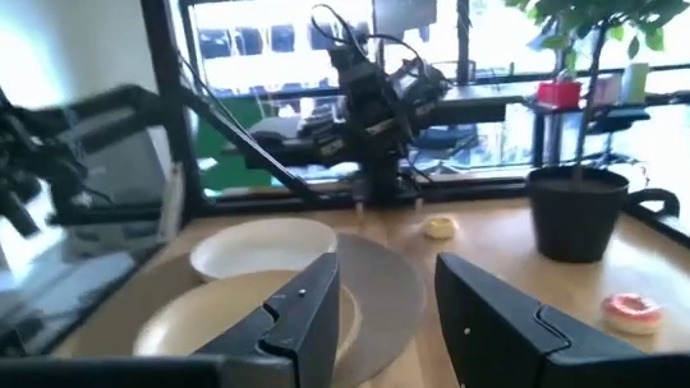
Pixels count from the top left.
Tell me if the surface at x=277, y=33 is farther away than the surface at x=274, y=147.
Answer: yes
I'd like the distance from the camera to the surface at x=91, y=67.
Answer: 274 cm
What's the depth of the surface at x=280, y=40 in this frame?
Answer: 327 cm
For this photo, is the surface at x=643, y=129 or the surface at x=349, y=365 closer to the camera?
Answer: the surface at x=349, y=365
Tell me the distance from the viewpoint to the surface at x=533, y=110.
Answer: 240 cm
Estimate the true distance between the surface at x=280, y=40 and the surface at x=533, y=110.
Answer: 196 cm
